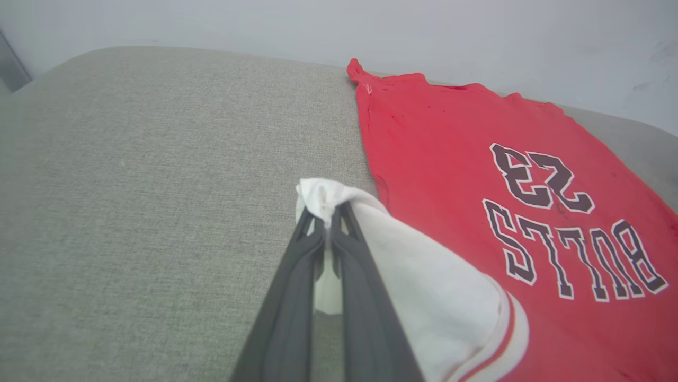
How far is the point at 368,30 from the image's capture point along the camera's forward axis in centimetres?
51.2

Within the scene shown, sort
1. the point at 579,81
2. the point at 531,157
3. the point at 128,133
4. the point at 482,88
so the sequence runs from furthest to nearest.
the point at 579,81
the point at 482,88
the point at 531,157
the point at 128,133

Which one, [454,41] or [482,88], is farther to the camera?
[454,41]

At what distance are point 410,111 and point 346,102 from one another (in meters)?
0.078

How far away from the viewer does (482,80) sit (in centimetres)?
58.4

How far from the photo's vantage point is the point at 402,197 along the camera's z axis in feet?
0.697

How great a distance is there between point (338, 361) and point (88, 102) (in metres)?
0.337

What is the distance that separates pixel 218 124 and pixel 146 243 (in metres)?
0.128

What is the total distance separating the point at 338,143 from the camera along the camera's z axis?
0.254 m

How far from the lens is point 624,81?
57.0cm

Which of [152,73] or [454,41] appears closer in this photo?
[152,73]

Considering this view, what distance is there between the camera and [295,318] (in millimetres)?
57

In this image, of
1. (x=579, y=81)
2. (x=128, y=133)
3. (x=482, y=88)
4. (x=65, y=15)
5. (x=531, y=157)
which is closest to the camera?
(x=128, y=133)

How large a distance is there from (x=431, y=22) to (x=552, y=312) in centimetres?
52.2

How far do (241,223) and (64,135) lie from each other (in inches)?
7.65

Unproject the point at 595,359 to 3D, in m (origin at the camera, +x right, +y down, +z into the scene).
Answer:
(0.164, 0.113, 0.152)

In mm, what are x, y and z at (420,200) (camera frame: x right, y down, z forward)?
(68, 15, 215)

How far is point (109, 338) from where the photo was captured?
0.131 metres

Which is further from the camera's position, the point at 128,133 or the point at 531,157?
the point at 531,157

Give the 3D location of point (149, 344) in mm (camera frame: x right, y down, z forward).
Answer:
(-101, 87, 133)

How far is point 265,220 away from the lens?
0.187 m

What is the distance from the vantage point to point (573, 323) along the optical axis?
0.556 ft

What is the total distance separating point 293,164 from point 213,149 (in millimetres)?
72
